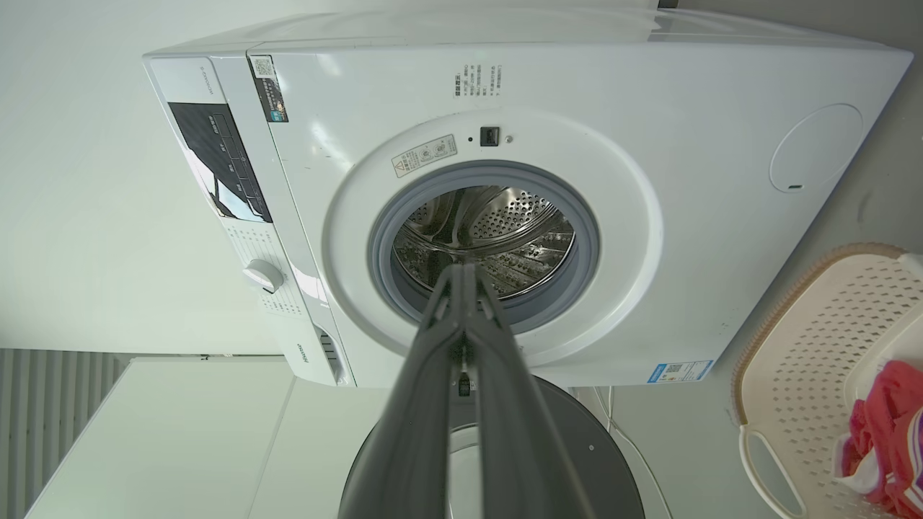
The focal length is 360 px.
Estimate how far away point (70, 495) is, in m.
1.07
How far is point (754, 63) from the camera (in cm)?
34.6
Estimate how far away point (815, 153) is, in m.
0.41
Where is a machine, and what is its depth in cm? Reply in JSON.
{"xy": [601, 150], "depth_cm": 41.9}
